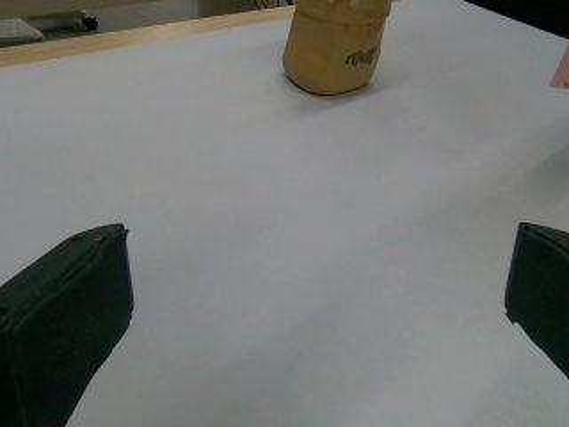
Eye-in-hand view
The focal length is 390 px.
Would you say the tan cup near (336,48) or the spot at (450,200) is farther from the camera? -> tan cup near (336,48)
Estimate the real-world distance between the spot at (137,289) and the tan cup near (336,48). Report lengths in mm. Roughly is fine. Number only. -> 235
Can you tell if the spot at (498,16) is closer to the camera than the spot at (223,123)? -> no
